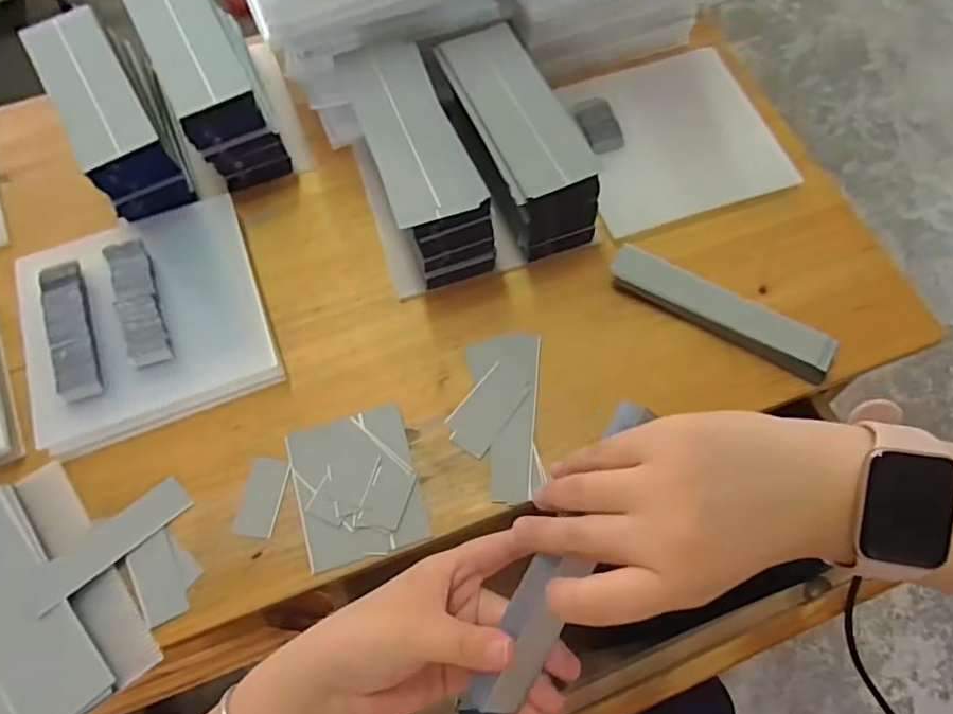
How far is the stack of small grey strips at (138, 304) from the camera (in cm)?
41.7
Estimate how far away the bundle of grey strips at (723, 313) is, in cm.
43.0
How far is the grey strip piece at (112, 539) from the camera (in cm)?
37.9
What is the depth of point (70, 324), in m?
0.406
